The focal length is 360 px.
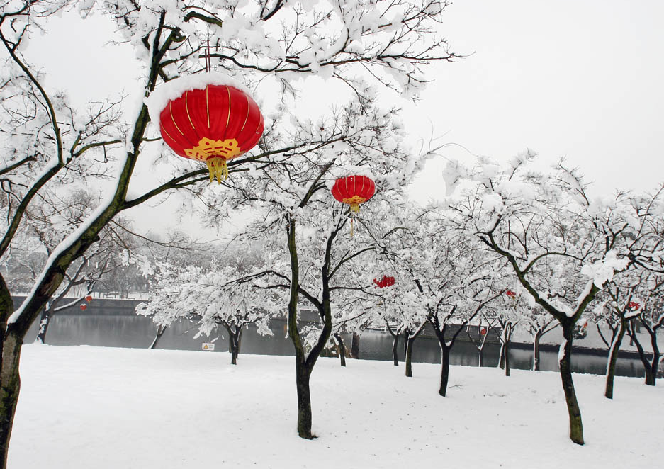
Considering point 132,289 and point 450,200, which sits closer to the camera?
point 450,200

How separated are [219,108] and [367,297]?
10827 mm

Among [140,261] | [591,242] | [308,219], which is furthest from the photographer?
[591,242]

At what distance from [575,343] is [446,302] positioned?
33064mm

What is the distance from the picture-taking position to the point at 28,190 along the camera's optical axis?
4505mm

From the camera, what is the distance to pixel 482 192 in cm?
805

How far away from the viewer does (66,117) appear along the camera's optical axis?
5.58m

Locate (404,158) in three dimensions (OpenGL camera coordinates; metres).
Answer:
(1.54, 1.62, -7.70)

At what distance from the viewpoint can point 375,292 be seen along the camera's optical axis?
995 centimetres

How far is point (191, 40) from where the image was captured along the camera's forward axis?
4018mm

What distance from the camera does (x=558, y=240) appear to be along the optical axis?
8660 mm

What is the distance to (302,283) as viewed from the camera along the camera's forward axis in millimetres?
10918

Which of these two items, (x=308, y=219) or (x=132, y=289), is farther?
(x=132, y=289)

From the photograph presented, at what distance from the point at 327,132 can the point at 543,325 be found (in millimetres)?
21184

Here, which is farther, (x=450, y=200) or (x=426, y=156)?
(x=450, y=200)

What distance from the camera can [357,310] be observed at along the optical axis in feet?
42.2

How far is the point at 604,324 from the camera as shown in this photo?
33.3 m

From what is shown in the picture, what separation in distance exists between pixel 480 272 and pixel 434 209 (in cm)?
413

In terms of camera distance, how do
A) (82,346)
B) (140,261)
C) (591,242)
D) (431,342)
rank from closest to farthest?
(140,261) → (591,242) → (82,346) → (431,342)

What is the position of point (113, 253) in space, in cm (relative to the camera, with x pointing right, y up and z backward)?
(-1234, -110, -2011)

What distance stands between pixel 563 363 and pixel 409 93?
305 inches

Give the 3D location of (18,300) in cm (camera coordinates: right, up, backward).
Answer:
(-3714, -776, -4208)

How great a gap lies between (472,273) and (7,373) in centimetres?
1220
